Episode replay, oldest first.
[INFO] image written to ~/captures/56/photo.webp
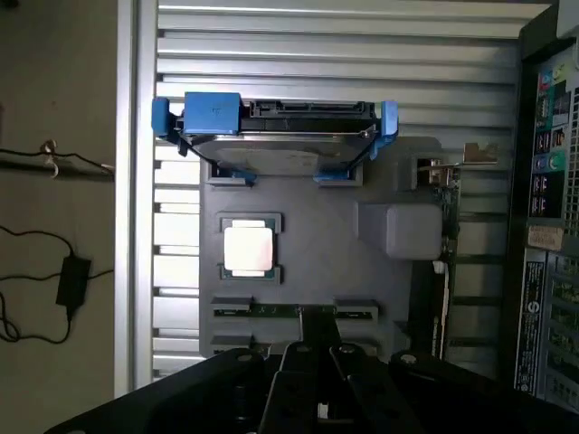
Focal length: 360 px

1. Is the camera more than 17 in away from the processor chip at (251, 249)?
no
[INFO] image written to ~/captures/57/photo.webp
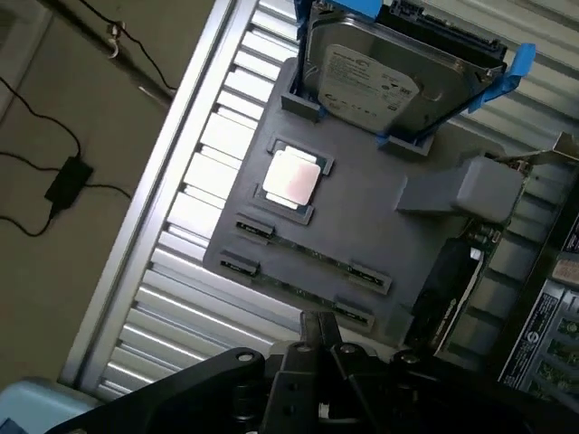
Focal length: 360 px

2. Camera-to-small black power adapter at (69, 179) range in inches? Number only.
45.7
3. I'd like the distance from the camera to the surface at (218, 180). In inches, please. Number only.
12.9
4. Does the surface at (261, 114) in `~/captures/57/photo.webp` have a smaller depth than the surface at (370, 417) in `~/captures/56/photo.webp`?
no
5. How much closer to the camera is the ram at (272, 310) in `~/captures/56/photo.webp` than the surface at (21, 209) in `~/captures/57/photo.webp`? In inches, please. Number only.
33.7
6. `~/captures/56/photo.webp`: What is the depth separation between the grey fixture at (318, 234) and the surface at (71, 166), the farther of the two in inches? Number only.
33.8
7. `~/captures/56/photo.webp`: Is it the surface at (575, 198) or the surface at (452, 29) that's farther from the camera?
surface at (452, 29)
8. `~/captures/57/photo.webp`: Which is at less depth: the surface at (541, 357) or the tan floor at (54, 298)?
surface at (541, 357)
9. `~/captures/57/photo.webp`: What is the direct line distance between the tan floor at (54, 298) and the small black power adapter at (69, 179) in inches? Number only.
16.0
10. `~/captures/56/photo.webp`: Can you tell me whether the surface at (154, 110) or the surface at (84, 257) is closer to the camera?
surface at (154, 110)
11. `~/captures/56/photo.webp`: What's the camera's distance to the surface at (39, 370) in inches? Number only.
47.9
